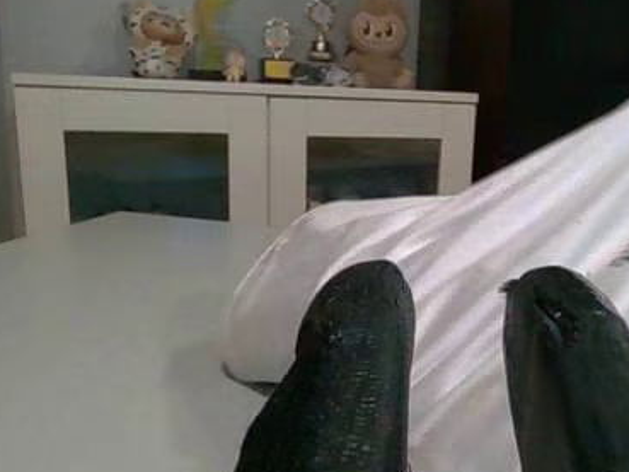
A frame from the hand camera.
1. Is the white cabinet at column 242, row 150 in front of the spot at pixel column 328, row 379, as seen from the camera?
No
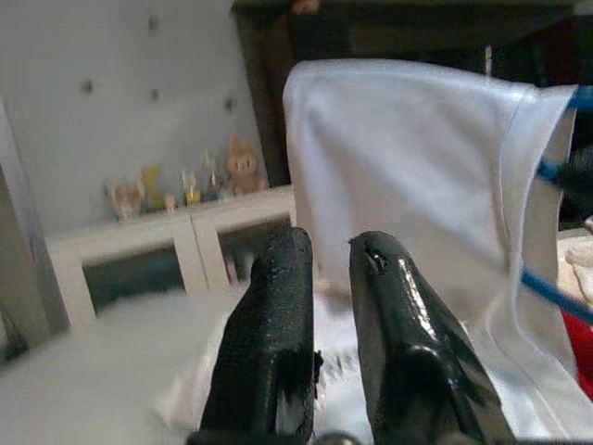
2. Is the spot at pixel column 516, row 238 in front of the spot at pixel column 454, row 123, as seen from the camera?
Yes
